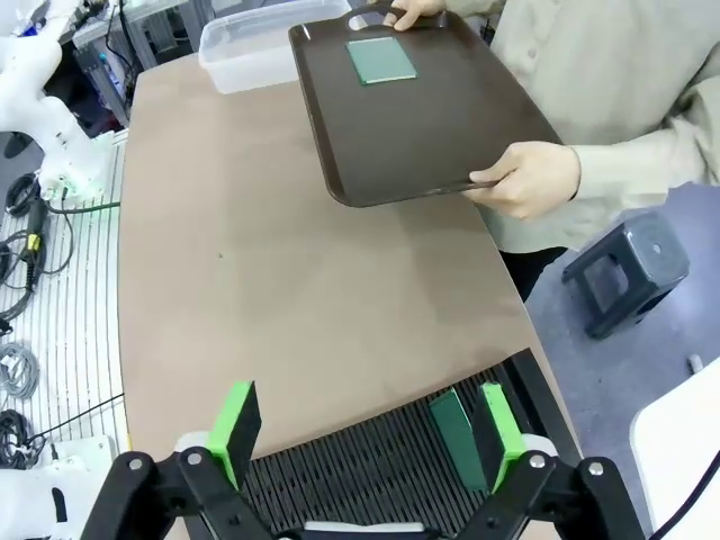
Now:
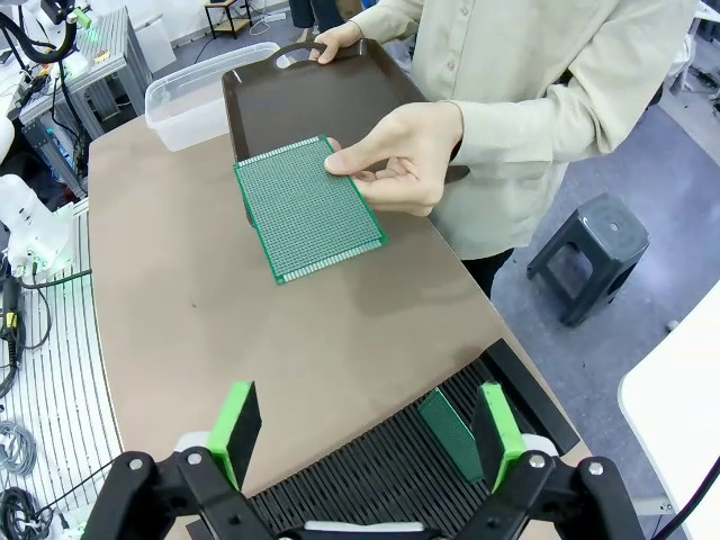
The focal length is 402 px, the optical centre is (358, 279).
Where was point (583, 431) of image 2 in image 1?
[585, 447]
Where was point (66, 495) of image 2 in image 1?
[62, 426]
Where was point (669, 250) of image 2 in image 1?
[705, 282]
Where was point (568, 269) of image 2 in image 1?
[603, 280]
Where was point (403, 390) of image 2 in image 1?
[418, 381]
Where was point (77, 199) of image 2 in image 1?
[119, 128]
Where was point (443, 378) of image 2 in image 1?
[461, 377]
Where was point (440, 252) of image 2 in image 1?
[482, 241]
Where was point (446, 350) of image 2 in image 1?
[469, 347]
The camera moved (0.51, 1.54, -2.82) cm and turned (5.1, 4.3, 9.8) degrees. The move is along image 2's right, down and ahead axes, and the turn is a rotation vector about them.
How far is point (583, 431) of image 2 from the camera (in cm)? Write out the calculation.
Match in image 1: (585, 447)
Lens distortion: too large to triangulate
Depth by eye ≈ 126.4 cm
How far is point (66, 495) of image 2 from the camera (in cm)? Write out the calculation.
Match in image 1: (62, 426)
Lens distortion: too large to triangulate
Depth by eye ≈ 55.9 cm
